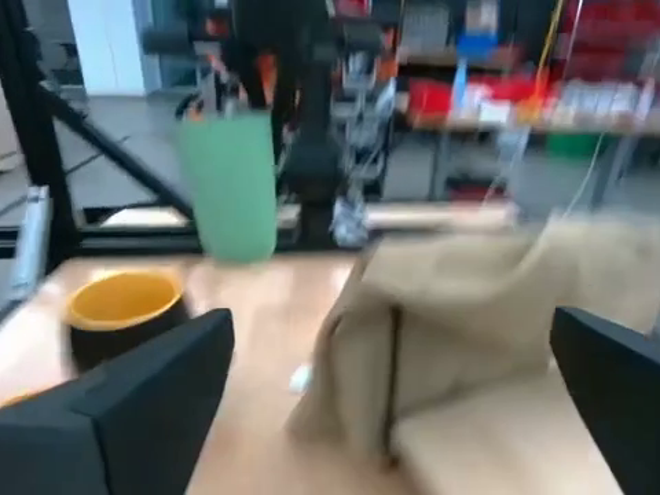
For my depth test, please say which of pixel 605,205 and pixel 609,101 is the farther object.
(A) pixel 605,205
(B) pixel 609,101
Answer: A
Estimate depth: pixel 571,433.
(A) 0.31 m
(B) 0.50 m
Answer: A
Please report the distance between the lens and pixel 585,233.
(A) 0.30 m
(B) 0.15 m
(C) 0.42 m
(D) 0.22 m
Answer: A
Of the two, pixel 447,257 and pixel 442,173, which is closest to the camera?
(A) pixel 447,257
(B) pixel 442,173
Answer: A
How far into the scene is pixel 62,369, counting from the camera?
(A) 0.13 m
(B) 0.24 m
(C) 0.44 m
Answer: C
